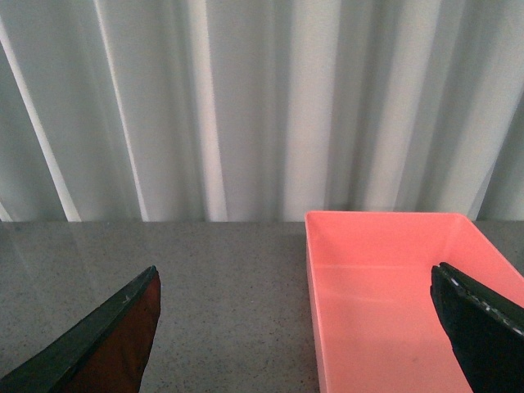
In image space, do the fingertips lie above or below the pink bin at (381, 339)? above
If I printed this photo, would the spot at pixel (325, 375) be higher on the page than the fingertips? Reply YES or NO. NO
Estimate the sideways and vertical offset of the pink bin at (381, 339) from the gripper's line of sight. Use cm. 14.7 cm to the right, then 29.9 cm down
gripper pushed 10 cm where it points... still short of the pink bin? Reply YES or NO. YES
